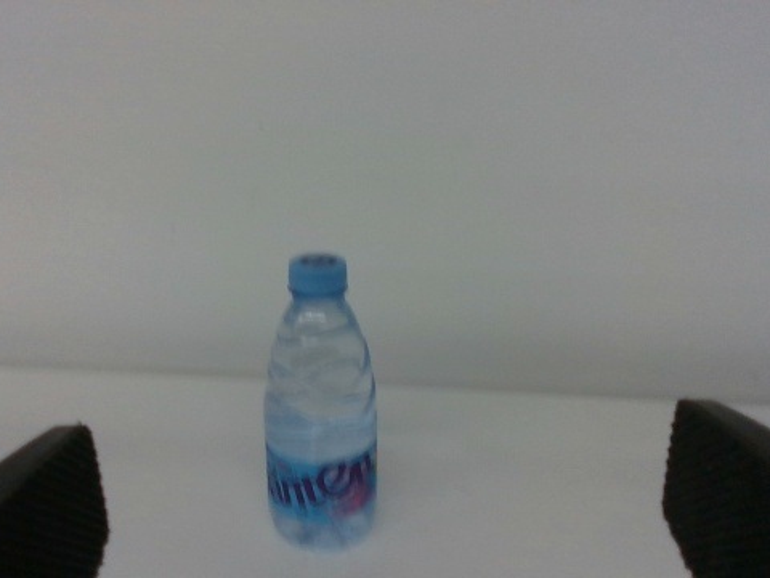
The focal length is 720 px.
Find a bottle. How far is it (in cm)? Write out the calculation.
Location: (321, 419)
Edges: (320, 254), (320, 548)
Apparent size = 548 − 254 = 294 px
Actual size ≈ 16.6 cm
Depth = focal length × actual size / apparent size = 720 × 16.6 / 294 = 40.7 cm
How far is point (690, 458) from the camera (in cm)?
11.6
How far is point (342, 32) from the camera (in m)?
0.553
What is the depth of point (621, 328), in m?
0.624
